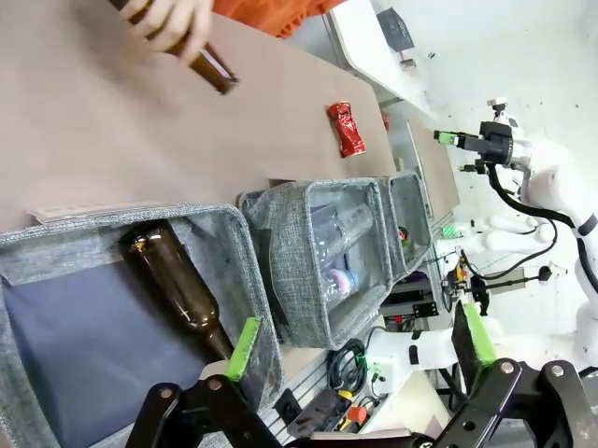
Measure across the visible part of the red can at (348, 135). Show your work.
Physical size ≈ 12.2 cm
Endpoints: (337, 102), (354, 154)
Apparent size = √((354 − 337)² + (154 − 102)²) = 55 px
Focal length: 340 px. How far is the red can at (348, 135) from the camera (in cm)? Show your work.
Distance from the camera = focal length × physical size / apparent size = 340 × 12.2 / 55 = 75.4 cm
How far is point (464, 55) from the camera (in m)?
2.547
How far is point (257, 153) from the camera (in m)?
0.523
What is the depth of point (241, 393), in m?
0.102
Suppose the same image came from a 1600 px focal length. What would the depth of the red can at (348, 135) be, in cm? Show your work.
Distance from the camera = focal length × physical size / apparent size = 1600 × 12.2 / 55 = 354.9 cm
